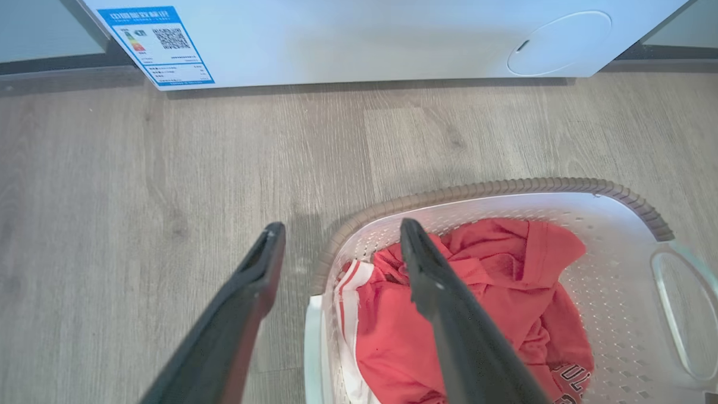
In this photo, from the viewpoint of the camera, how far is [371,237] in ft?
0.828

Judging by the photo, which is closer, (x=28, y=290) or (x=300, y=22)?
(x=300, y=22)

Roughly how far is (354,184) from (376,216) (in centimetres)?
16.0

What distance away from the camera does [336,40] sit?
0.295 m

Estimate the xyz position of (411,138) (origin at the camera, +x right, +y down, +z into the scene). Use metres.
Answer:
(0.072, -0.088, 0.399)

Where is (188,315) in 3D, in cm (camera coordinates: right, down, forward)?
(-18.9, 12.6, 31.8)

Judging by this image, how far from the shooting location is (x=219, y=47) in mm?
286

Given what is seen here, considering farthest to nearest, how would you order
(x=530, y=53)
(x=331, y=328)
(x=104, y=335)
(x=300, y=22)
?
(x=530, y=53), (x=104, y=335), (x=300, y=22), (x=331, y=328)

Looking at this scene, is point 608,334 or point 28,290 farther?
point 28,290

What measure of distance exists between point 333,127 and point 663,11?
1.307 feet

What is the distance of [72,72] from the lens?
1.224ft

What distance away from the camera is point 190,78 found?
329mm

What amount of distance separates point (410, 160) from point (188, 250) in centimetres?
29.6

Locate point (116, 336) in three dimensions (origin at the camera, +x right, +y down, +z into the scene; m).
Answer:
(-0.265, 0.148, 0.306)

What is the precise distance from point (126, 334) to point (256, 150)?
0.254m

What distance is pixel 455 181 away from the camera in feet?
1.288

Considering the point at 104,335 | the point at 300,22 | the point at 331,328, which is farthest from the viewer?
the point at 104,335

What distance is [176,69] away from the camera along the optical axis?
0.311 meters

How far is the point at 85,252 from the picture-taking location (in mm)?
326

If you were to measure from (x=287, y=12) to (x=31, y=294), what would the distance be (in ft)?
1.393

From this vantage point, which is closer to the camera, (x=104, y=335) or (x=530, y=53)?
(x=104, y=335)

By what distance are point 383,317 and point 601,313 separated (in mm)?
218

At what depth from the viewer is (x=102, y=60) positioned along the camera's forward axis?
30.5 cm
